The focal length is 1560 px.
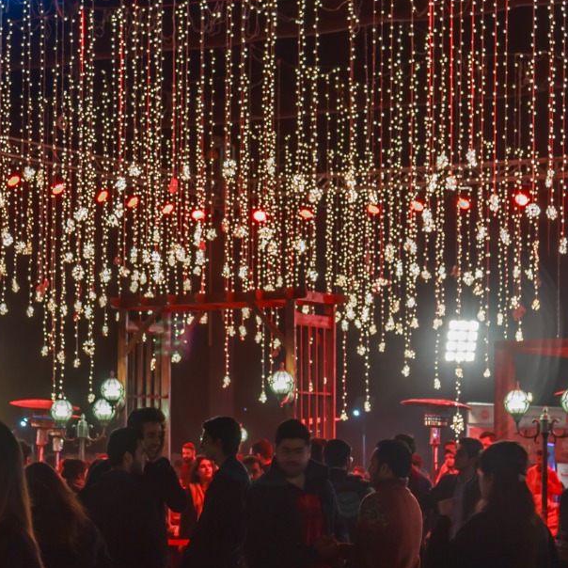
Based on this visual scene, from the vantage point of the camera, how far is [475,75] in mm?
21863

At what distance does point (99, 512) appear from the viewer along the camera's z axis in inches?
301

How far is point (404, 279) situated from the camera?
2818cm

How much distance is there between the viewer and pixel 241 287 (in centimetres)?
2669

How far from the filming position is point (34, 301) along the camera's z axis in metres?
27.5

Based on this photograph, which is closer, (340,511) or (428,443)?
(340,511)

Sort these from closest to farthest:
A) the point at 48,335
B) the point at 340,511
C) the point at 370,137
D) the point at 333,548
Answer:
1. the point at 333,548
2. the point at 340,511
3. the point at 370,137
4. the point at 48,335

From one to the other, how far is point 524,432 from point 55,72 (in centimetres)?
797

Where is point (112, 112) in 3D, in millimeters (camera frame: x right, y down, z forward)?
(-2573, -2574, 23551)

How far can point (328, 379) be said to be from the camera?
65.8ft

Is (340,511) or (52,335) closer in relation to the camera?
(340,511)

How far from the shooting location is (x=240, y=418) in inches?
1112

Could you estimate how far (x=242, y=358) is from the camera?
28.6m

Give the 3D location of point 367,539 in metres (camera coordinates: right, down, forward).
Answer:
(0.36, 1.12, 6.78)

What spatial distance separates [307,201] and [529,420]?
807 centimetres

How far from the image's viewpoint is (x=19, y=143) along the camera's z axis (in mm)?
23683

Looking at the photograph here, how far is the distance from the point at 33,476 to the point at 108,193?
1996cm

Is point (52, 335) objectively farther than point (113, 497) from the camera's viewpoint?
Yes

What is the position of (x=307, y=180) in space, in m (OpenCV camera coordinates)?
(0.38, -1.72, 25.79)

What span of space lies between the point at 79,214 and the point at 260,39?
4.64 m

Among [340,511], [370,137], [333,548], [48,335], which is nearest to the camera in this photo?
[333,548]

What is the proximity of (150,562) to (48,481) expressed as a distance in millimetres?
1970

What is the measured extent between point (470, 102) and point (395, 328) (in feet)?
25.3
